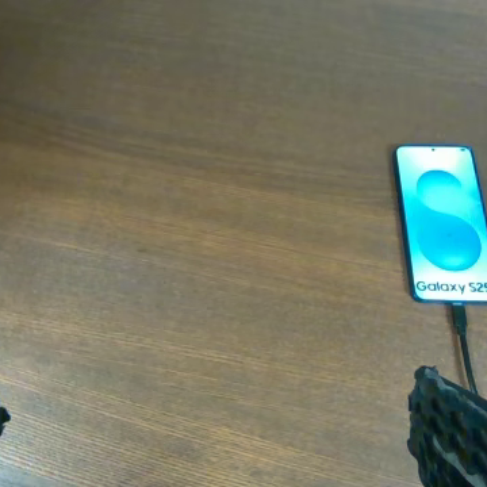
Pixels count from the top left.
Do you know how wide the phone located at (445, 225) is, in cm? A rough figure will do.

~8 centimetres

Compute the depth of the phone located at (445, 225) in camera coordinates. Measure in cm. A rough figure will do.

~40 centimetres

